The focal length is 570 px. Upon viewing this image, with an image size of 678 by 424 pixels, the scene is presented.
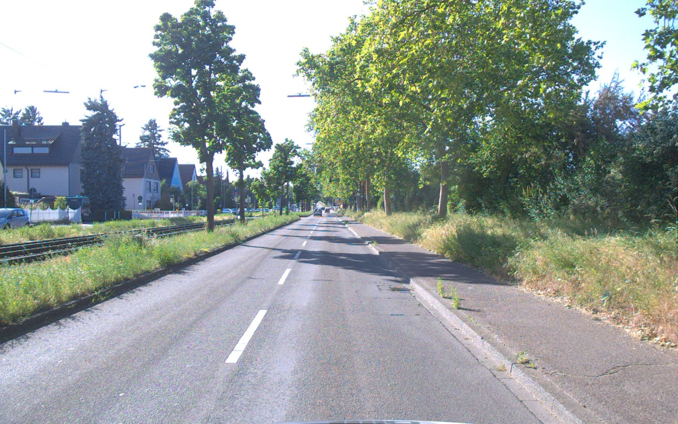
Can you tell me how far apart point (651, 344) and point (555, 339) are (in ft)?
3.07

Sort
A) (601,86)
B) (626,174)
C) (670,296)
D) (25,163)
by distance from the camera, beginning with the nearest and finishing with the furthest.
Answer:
1. (670,296)
2. (626,174)
3. (601,86)
4. (25,163)

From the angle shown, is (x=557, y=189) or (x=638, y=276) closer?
(x=638, y=276)

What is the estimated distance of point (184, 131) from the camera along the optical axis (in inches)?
902

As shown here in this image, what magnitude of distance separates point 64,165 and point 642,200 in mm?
64167

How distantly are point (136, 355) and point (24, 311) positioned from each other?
2.47 m

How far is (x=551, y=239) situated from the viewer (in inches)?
457

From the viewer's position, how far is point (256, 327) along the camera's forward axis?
7395 mm

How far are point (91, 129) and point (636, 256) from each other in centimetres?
6866

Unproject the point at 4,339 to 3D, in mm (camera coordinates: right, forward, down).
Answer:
(-3871, 6479, 1420)

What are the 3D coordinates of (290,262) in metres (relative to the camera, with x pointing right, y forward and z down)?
(-1.52, 16.06, 1.44)

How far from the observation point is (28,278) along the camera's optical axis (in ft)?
27.3

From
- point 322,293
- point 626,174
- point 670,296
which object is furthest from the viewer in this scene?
point 626,174

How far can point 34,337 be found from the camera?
6741 mm

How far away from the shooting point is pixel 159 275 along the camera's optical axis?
1256 cm

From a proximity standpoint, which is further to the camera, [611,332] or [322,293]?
[322,293]

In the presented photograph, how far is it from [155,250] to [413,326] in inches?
349

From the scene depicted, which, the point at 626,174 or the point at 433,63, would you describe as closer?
the point at 433,63

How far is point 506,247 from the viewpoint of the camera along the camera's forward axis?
40.9 ft

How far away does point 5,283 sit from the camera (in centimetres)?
756

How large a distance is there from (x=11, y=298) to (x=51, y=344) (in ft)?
5.12

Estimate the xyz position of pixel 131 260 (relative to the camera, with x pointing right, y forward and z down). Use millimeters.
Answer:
(-4418, 11853, 1029)

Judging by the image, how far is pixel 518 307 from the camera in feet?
27.1
